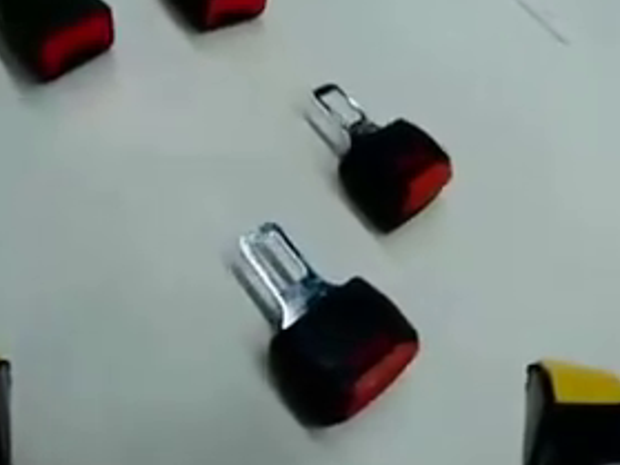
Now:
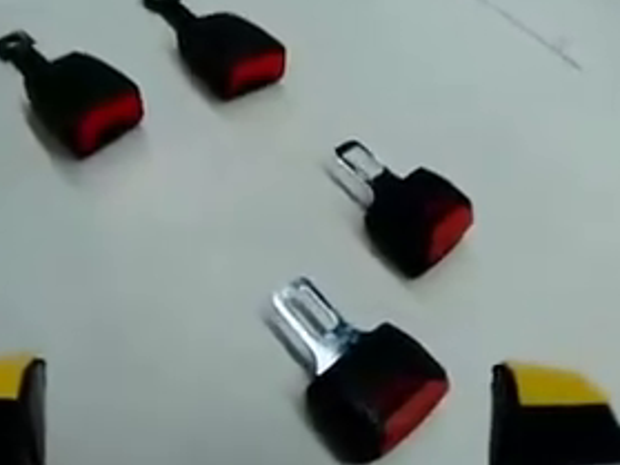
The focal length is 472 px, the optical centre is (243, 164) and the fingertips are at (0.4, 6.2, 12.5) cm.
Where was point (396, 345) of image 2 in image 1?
[368, 302]
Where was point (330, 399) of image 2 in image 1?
[294, 355]
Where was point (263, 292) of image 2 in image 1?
[229, 235]
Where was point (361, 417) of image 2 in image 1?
[327, 376]
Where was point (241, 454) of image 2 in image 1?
[200, 410]
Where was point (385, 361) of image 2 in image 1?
[356, 318]
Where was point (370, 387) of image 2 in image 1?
[339, 345]
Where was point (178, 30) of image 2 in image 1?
out of view
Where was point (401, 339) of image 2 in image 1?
[373, 296]
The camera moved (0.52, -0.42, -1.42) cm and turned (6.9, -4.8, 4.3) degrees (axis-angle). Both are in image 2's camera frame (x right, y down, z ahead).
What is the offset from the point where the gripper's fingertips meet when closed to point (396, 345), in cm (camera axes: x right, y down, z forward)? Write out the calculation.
Same point in image 1: (368, 302)
Lens distortion: too large to triangulate
Depth by eye: about 17.9 cm
Right of the camera: about 6.4 cm
Down from the camera: about 7.5 cm
From the fingertips = (right, down, depth) - fingertips = (6.4, 7.5, 17.9) - (0.4, 6.2, 12.5) = (6.0, 1.3, 5.4) cm
Between the fingers? no
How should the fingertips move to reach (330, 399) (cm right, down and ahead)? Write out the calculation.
Same point in image 1: (294, 355)
Lens distortion: too large to triangulate
Depth by eye: about 16.9 cm
Right of the camera: about 3.4 cm
Down from the camera: about 9.3 cm
From the fingertips = (right, down, depth) - fingertips = (3.4, 9.3, 16.9) - (0.4, 6.2, 12.5) = (3.0, 3.1, 4.4) cm
Between the fingers? no
